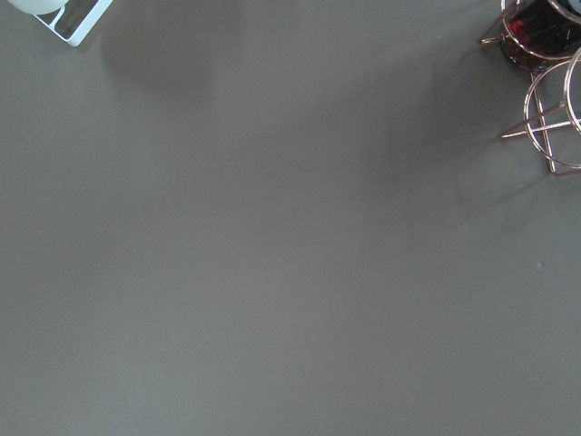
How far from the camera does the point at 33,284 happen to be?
41.7cm

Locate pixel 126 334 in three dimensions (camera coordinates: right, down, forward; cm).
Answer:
(-16.0, 11.1, 41.1)

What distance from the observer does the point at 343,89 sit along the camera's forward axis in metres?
0.396

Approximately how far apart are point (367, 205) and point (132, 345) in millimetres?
263

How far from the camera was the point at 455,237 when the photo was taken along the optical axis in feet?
1.275

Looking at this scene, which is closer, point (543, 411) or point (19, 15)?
point (543, 411)

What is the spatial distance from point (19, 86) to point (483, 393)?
1.754 feet

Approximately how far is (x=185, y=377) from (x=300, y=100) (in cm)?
28.6

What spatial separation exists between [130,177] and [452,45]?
32.8 cm

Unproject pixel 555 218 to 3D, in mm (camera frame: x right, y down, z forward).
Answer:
(240, -2, 382)

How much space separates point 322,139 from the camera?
1.303ft

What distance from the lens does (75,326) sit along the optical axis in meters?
0.414

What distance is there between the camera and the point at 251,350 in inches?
15.81

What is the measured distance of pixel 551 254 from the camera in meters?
0.383

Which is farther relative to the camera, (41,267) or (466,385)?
(41,267)

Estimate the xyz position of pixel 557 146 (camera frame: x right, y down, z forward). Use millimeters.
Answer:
(243, -67, 383)

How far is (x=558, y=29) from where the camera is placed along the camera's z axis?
0.310 metres

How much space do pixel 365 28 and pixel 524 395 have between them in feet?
1.208

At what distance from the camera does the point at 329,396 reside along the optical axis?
39.6cm

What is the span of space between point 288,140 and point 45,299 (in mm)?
285
